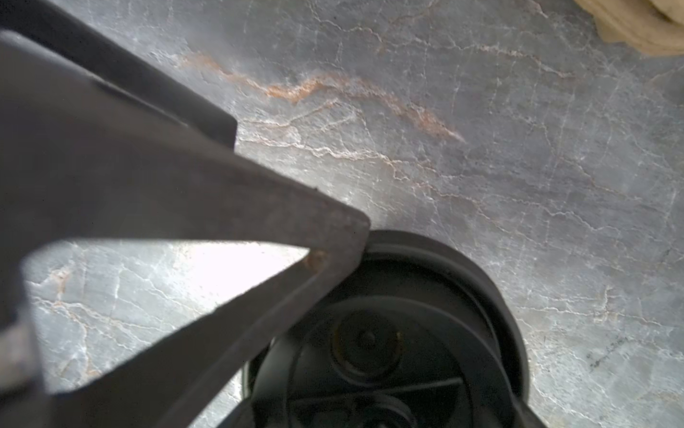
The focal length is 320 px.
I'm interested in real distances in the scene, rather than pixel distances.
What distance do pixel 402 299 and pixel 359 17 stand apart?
6.79 inches

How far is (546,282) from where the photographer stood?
0.19m

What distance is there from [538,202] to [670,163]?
0.262ft

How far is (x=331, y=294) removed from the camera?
0.08m

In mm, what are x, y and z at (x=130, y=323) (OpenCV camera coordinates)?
(-141, 70, 232)

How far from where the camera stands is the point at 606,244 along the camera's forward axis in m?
0.18

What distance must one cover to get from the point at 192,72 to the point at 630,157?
0.880 feet

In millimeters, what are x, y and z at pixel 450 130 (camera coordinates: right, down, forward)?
(66, -46, 191)

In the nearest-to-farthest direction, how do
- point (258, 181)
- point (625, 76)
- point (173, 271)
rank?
point (258, 181)
point (625, 76)
point (173, 271)

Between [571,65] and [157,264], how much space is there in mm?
281

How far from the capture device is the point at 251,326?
64 mm

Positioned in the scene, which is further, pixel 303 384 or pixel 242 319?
pixel 303 384

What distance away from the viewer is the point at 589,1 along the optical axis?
0.14 meters

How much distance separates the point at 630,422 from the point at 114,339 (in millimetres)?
351

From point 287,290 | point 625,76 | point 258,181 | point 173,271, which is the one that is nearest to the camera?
point 258,181

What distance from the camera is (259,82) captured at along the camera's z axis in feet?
0.68

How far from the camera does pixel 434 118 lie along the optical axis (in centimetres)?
19.2

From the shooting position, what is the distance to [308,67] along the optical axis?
0.660 ft

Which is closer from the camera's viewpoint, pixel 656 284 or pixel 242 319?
pixel 242 319

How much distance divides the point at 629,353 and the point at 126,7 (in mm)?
371

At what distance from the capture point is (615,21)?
13.3 cm

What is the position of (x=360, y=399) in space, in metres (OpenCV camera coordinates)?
(0.005, 0.045, 0.082)

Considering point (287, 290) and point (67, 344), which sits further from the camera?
point (67, 344)
